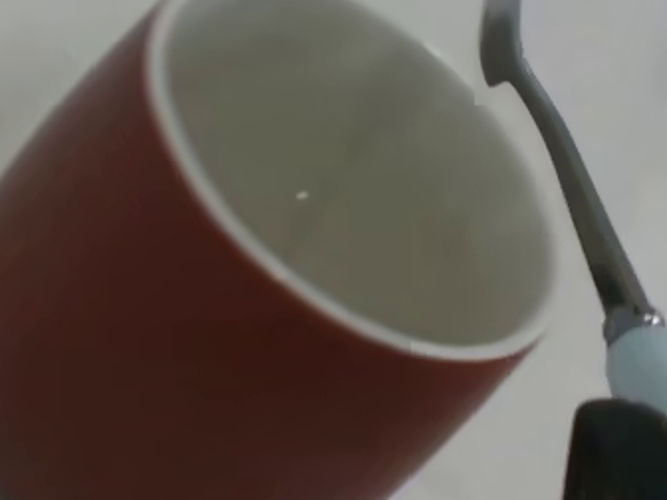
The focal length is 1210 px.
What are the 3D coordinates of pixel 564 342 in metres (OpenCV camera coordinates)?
(0.064, 0.026, 0.349)

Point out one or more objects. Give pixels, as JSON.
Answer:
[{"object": "spoon", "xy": [558, 151]}]

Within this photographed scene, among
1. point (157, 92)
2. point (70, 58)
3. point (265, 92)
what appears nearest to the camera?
point (157, 92)

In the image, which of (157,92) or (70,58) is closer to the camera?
(157,92)

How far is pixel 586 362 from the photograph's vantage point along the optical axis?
1.143 ft

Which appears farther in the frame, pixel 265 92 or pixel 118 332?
pixel 265 92

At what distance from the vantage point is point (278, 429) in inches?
7.08

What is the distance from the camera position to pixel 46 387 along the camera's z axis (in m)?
0.19

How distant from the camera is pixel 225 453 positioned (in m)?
0.18

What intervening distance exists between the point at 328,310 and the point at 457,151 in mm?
67

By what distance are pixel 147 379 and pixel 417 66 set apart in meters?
0.08

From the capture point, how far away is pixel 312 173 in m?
0.24

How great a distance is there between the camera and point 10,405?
0.20 meters

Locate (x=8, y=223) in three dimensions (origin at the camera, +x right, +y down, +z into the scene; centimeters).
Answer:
(-5.4, -0.4, 19.8)

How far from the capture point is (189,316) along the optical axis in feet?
0.56

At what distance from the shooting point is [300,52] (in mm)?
220

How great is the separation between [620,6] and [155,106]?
36.6cm

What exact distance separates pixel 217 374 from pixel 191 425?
0.040ft
